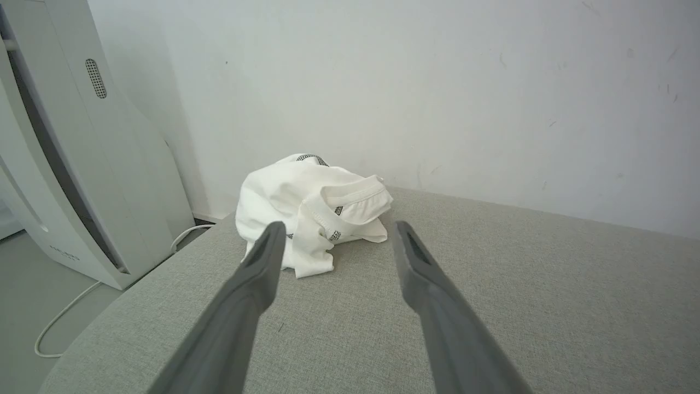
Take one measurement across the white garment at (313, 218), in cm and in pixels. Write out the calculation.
Actual span ≈ 18.7 cm
Endpoints: (240, 195), (382, 241)
Apparent span = √((382 − 240)² + (241 − 195)²) = 149 px
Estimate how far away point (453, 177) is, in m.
0.637
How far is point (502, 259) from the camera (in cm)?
31.6
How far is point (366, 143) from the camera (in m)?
0.674
